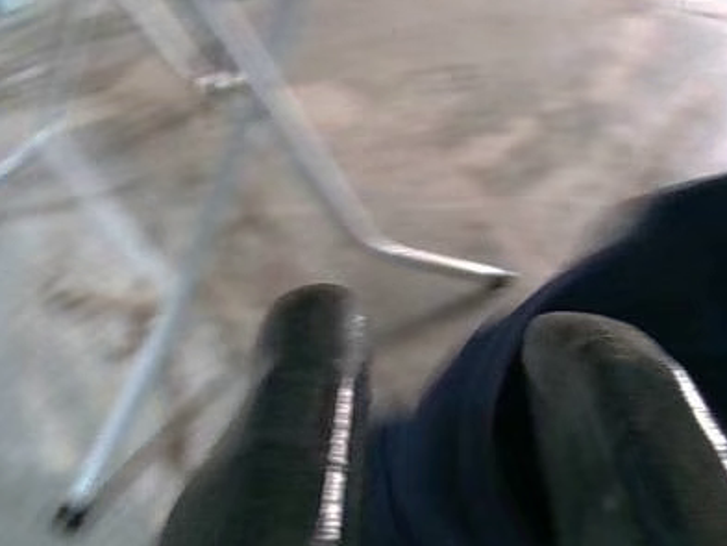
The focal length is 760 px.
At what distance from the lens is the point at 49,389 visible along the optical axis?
0.876 m

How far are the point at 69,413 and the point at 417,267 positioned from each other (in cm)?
43.4

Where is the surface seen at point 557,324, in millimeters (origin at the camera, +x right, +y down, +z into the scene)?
(25, 7, 95)

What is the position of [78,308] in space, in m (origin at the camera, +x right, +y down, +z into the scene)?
(-0.353, 0.044, 0.952)

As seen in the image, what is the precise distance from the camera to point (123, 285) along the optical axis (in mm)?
978

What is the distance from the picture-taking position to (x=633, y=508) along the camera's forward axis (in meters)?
0.062

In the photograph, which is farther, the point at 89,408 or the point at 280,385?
the point at 89,408

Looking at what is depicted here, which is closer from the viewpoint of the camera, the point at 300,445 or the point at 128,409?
the point at 300,445

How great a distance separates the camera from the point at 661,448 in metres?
0.065

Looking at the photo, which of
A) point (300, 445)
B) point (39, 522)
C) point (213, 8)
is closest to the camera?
point (300, 445)

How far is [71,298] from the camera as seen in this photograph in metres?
0.960

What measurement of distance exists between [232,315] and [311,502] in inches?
35.97

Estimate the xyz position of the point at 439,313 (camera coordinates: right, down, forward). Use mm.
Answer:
(101, 54, 977)

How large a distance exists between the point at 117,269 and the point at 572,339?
971mm

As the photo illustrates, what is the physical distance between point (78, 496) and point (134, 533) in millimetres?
67

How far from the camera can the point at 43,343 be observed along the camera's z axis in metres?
0.914

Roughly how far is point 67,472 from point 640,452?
33.32 inches

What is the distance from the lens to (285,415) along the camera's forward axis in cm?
6.7

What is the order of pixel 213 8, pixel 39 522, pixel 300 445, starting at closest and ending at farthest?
pixel 300 445 < pixel 213 8 < pixel 39 522

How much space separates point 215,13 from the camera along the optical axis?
570 millimetres

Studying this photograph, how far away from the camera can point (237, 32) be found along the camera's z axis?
0.588m
